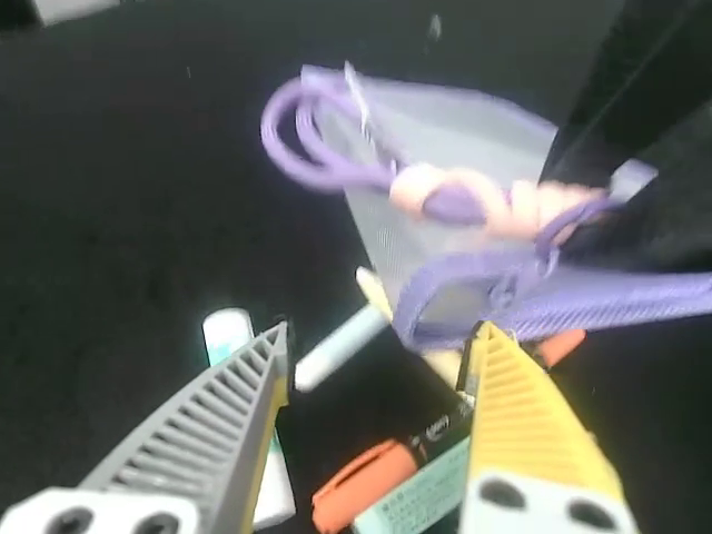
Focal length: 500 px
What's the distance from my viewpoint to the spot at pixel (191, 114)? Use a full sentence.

The spot at pixel (191, 114) appears at a camera distance of 0.328 meters.

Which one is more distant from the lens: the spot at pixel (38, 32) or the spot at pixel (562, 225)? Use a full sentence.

Out of the spot at pixel (38, 32) and the spot at pixel (562, 225), the one further from the camera is the spot at pixel (38, 32).

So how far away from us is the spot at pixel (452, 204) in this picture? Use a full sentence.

The distance between the lens and the spot at pixel (452, 204) is 0.134 meters.

